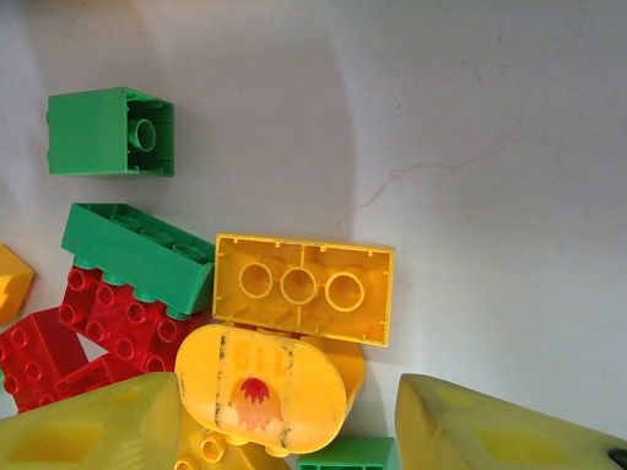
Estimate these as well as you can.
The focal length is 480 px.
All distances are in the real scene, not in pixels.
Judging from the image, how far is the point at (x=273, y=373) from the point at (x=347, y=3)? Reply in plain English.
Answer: Best guess: 13.5 centimetres.
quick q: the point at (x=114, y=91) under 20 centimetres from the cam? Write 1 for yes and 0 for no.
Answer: 1
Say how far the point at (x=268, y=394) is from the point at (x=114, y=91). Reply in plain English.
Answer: 12.2 centimetres or so.
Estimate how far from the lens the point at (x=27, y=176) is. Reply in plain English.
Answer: The point at (x=27, y=176) sits about 22.9 centimetres away.
